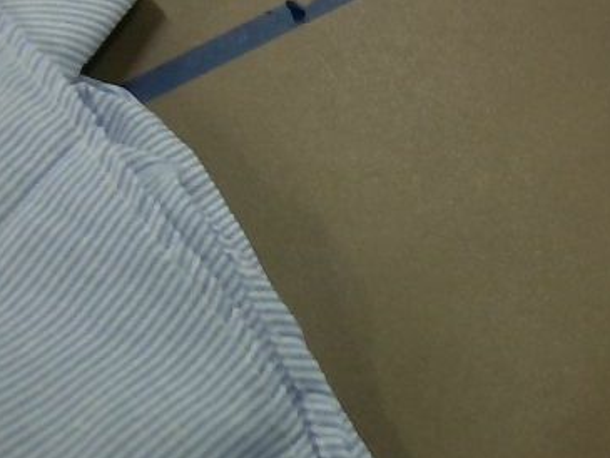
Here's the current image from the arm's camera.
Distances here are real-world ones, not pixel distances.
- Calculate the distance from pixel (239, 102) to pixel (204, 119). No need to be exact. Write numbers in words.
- one centimetre
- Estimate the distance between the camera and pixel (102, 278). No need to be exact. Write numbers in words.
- eighteen centimetres
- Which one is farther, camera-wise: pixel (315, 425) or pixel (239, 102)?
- pixel (239, 102)
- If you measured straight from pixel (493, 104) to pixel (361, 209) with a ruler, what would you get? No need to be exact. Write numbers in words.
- five centimetres
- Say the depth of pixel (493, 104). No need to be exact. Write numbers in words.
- twenty centimetres
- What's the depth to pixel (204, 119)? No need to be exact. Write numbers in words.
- twenty-one centimetres
